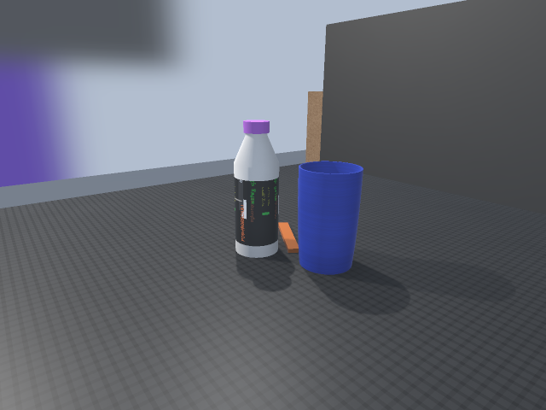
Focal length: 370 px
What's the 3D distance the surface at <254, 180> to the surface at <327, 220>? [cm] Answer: 9.4
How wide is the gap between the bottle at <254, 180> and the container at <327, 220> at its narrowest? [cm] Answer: 2.8
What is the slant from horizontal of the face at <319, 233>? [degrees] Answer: 88
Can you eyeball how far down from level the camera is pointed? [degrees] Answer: 17
